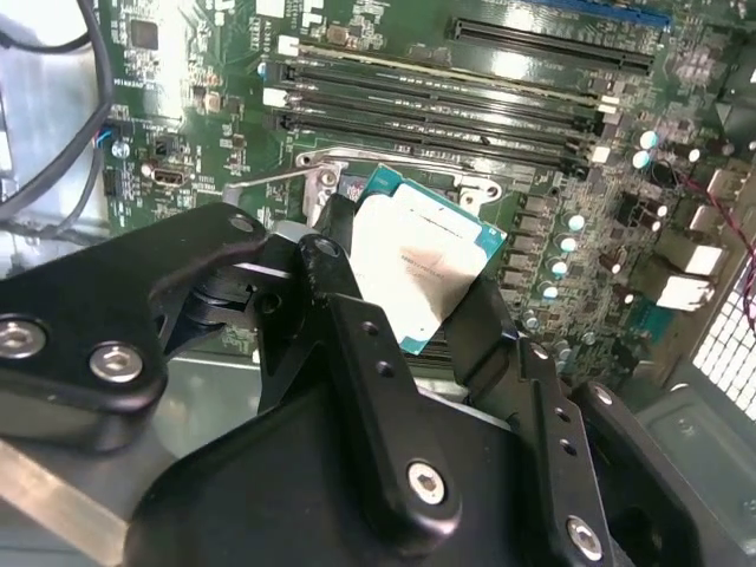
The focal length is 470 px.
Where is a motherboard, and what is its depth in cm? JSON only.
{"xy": [562, 118], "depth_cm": 22.0}
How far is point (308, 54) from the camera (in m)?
0.20
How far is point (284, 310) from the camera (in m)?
0.11
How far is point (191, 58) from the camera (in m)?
0.21
